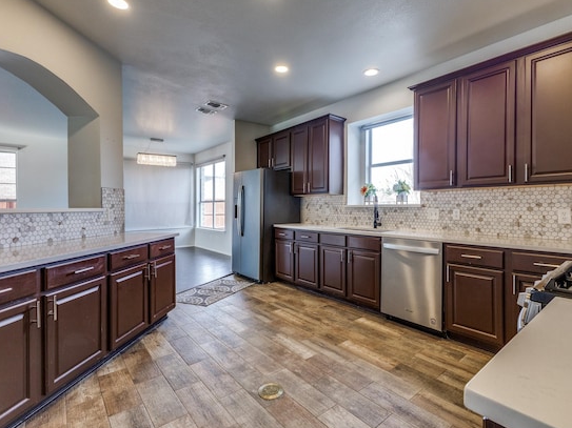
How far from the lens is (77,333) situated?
195cm

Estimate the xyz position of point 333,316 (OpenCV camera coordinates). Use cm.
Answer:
(52, 111, 319)

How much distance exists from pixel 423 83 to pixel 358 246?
6.03 feet

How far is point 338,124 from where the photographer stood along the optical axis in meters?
4.14

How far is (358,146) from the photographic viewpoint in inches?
165

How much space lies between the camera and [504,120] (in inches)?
94.3

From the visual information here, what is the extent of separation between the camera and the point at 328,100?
4244 millimetres

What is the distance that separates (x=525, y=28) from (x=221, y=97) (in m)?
3.45

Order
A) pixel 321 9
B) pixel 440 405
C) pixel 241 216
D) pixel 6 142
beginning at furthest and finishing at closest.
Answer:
pixel 6 142 → pixel 241 216 → pixel 321 9 → pixel 440 405

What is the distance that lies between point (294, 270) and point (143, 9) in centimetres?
333

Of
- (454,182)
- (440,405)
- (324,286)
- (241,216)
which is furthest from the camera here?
(241,216)

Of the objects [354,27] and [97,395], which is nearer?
[97,395]

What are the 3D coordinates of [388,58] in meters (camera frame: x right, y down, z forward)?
(1.07, -1.62, 2.98)

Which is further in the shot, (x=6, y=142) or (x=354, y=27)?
(x=6, y=142)

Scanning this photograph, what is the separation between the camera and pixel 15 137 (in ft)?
19.9

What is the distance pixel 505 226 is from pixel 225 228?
18.5 feet

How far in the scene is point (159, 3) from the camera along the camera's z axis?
2.23 m

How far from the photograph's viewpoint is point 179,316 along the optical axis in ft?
10.5

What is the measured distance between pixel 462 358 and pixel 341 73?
3.07 metres

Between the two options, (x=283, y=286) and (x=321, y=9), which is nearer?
(x=321, y=9)

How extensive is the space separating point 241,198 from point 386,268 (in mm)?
2636

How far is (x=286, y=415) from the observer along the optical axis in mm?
1698

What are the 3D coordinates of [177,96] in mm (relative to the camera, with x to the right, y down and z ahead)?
(-1528, -1671, 4141)
